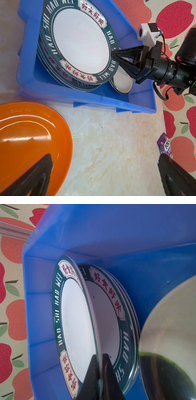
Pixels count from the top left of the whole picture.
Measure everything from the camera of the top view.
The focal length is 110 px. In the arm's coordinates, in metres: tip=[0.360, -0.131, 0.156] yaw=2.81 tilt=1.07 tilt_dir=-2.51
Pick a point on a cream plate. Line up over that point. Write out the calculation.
Cream plate: at (123, 81)
Going straight down, the gripper lands at: (45, 148)
Offset right in the picture ≈ 0.220 m
Offset up in the picture ≈ 0.188 m
Picture right, in the arm's axes = (cos(yaw), sin(yaw)) = (cos(2.81), sin(2.81)) = (-0.946, 0.326)
Picture up, in the arm's axes = (-sin(yaw), cos(yaw)) = (-0.326, -0.946)
Move = offset right · picture right + offset up · picture up = 0.220 · (-0.946, 0.326) + 0.188 · (-0.326, -0.946) = (-0.269, -0.106) m
Target = tip + move = (0.360, -0.131) + (-0.269, -0.106) = (0.091, -0.237) m
Length of the move = √((-0.269)² + (-0.106)²) = 0.289 m
Lined up already (within 0.02 m)? 0.289 ≥ 0.02, so no
